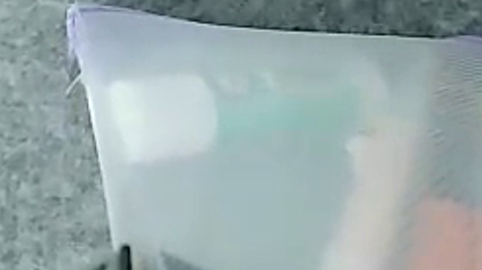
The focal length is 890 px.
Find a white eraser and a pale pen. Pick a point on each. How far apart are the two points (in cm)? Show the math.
White eraser: at (162, 113), depth ~ 25.4 cm
Pale pen: at (361, 229), depth ~ 24.8 cm
Gap in the image plane ~ 6.5 cm
Depth gap = 25.4 - 24.8 = 0.6 cm
Total distance = sqrt(gap in the image plane**2 + depth gap**2) = sqrt(6.5**2 + 0.6**2) = 6.5 cm
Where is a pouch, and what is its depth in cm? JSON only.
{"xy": [270, 190], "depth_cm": 25.2}
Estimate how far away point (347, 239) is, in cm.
24.8
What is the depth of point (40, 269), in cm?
27.6
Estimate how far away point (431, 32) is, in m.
0.272
